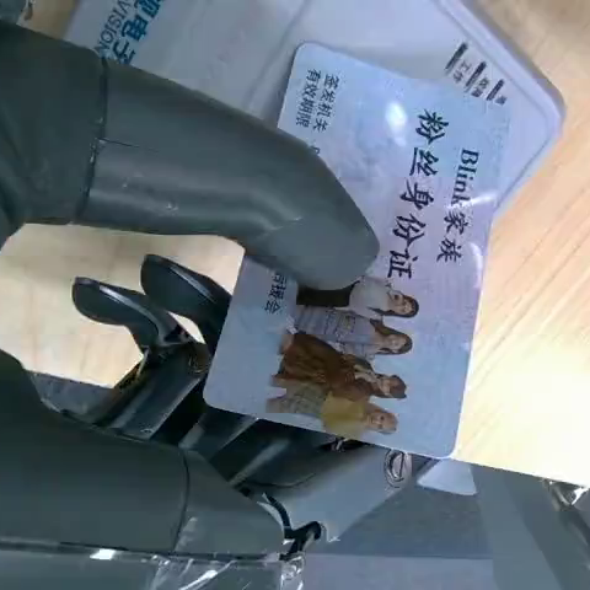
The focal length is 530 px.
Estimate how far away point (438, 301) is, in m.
0.12
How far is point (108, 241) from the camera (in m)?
0.15
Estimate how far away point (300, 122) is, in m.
0.13
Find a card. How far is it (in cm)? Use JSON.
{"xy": [341, 361], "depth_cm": 12.0}
